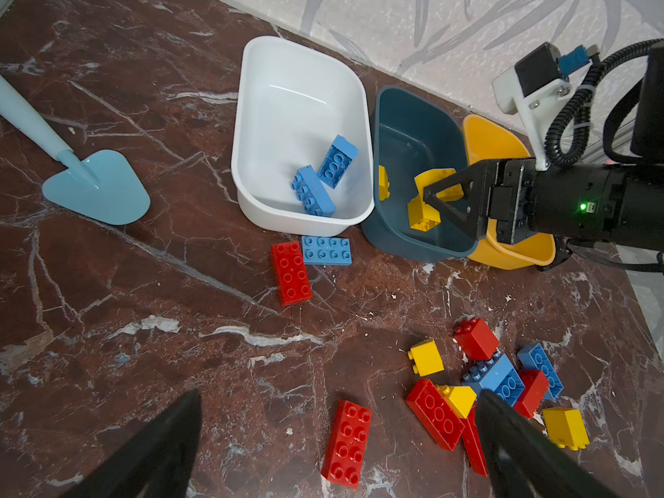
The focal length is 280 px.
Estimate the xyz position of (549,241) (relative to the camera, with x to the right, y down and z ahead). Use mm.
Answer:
(345, -11, 435)

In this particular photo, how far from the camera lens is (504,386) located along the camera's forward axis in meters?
0.36

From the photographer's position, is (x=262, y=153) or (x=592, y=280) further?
(x=592, y=280)

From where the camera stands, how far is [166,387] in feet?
0.82

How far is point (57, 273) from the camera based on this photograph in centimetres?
25.2

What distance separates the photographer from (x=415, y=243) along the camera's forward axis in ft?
1.09

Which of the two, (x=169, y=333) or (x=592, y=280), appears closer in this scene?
(x=169, y=333)

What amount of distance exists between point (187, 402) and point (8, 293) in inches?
10.48

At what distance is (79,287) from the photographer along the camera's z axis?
0.25 meters

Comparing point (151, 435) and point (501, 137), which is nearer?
point (151, 435)

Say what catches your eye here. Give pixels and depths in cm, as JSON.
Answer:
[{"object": "brown marble worktop", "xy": [113, 324], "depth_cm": 25.3}, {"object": "whole pale blue plastic trowel", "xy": [96, 190], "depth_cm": 28.2}]

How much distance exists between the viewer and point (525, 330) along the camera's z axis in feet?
1.43

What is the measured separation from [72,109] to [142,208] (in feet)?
0.47

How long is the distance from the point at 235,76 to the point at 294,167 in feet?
0.51

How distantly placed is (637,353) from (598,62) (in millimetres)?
598

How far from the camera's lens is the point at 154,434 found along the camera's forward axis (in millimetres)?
74

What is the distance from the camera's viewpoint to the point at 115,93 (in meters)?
0.33

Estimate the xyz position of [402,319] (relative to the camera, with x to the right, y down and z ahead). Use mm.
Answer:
(92, 86, 362)
